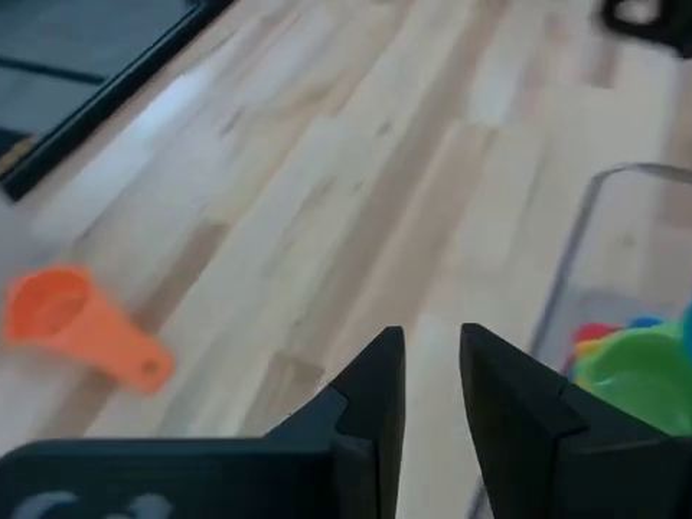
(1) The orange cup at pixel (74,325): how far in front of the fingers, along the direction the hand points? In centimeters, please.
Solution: 18.8
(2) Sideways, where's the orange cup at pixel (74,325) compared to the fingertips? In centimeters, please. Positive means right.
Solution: -22.7
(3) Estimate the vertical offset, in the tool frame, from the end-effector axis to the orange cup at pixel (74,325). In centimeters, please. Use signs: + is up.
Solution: -9.2
